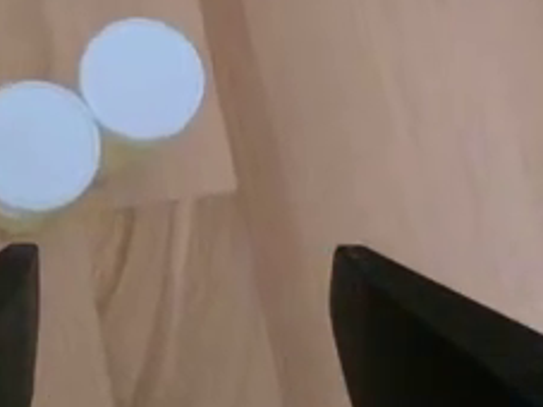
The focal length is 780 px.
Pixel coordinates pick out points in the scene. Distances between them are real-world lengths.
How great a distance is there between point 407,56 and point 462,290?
0.075m

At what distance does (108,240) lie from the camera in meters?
0.213

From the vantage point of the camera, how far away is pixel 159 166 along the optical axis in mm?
222

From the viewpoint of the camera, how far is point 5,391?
0.274 feet

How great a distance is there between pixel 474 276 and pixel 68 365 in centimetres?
12.7

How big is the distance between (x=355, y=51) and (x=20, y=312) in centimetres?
18.4

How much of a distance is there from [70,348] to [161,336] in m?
0.025

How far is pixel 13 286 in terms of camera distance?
0.282 feet

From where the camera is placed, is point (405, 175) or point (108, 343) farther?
point (405, 175)

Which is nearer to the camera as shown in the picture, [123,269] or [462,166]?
[123,269]

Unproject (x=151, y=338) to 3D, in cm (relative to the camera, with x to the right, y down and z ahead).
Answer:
(-3.3, 3.7, 21.3)

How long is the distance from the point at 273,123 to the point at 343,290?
0.135 metres

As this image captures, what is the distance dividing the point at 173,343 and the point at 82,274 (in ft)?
0.103

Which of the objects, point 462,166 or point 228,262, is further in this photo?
point 462,166

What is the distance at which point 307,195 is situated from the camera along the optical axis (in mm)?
237

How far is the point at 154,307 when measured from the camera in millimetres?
215

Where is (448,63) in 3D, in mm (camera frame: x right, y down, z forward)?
(56, -46, 263)

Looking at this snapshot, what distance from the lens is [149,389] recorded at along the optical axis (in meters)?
0.211

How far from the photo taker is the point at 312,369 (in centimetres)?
22.9

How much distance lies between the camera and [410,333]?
0.089 m

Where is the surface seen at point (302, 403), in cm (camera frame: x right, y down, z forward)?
(0.7, 5.6, 22.7)
